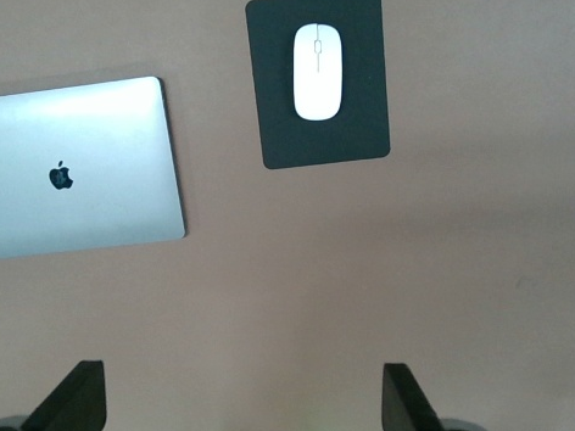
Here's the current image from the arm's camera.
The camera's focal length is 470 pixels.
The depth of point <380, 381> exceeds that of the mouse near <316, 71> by 134 mm.
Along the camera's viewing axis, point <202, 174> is 617 mm out.
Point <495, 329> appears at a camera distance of 677 mm.
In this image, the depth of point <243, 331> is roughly 673 mm.
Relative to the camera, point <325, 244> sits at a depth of 643 mm.
